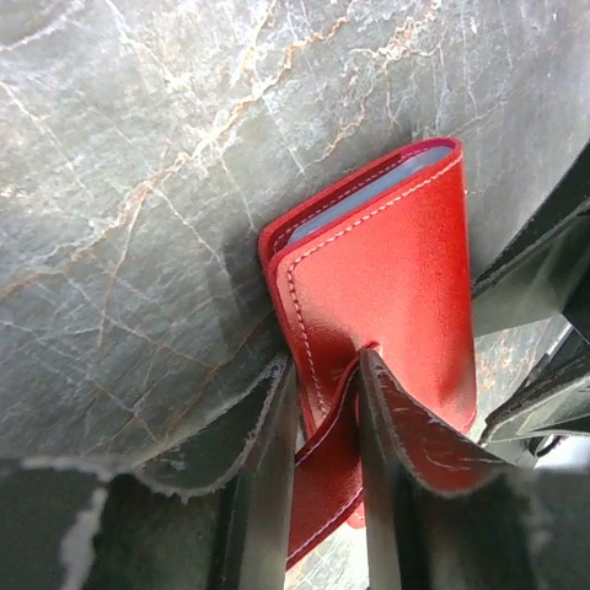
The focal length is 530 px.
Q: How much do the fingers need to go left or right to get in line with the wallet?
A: 0.4 inches to the right, approximately.
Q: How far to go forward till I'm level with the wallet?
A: It's 0.6 inches.
